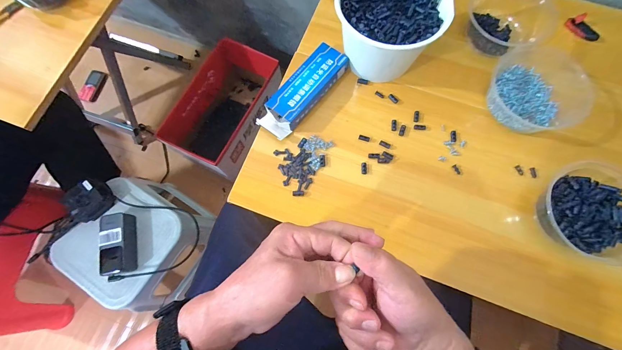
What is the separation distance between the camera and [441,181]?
0.44m

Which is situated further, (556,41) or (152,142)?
(152,142)

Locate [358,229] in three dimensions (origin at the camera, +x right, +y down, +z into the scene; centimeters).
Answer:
(4.7, 5.3, 27.1)

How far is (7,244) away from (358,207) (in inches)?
34.50

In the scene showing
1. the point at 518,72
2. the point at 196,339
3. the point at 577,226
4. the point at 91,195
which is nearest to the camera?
the point at 196,339

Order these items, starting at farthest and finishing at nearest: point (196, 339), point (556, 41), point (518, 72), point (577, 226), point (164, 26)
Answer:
point (164, 26)
point (556, 41)
point (518, 72)
point (577, 226)
point (196, 339)

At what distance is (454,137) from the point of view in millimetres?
454

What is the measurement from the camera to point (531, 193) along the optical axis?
431 mm

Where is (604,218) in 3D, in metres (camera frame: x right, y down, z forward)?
(0.393, 0.059, 0.375)

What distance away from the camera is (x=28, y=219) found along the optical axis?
2.841 ft

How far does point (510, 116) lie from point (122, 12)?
129.2cm

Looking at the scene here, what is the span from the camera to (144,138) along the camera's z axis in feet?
3.37

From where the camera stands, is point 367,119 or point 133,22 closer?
point 367,119

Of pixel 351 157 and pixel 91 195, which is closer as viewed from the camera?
pixel 351 157

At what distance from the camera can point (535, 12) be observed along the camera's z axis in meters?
0.47

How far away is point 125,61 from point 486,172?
3.958 feet

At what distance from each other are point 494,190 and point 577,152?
0.15 m

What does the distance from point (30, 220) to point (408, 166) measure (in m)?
1.12

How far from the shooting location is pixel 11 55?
1.857ft

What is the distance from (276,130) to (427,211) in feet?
0.90

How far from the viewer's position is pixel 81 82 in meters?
1.03

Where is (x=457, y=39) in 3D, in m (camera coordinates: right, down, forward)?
(0.266, -0.245, 0.507)

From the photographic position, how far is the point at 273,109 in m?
0.45
